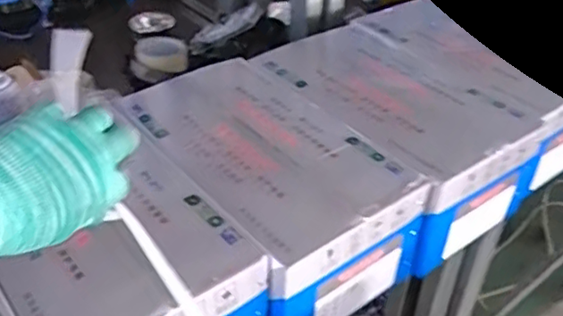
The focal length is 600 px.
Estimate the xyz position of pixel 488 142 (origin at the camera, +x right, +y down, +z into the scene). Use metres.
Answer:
(0.270, -0.020, 0.782)

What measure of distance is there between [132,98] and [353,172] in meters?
0.352

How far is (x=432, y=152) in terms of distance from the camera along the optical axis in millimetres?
763

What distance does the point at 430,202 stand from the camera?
2.419ft

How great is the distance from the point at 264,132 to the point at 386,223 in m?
0.206

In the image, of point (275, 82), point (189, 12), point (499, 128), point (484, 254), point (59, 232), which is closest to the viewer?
point (59, 232)

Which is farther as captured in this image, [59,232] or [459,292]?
[459,292]

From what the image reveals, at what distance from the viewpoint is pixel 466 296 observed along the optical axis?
1134 mm

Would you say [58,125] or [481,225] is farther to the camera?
[481,225]

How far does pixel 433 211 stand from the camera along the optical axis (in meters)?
0.756

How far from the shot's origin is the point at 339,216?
66.0 centimetres

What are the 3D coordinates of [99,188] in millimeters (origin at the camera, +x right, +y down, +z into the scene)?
(-137, 23, 452)

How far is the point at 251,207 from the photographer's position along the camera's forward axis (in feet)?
2.225

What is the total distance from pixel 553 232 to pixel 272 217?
1.597m

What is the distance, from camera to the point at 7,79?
2.947ft

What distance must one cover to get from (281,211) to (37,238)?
0.299m

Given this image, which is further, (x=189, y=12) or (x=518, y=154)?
(x=189, y=12)

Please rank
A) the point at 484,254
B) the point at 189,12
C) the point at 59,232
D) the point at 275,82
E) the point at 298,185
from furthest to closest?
1. the point at 189,12
2. the point at 484,254
3. the point at 275,82
4. the point at 298,185
5. the point at 59,232

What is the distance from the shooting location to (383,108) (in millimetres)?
840

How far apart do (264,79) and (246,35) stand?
0.285m

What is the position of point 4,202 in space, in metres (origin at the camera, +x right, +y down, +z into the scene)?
(-0.184, 0.029, 0.398)

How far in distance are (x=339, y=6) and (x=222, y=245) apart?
0.627 m

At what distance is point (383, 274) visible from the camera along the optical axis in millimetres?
752
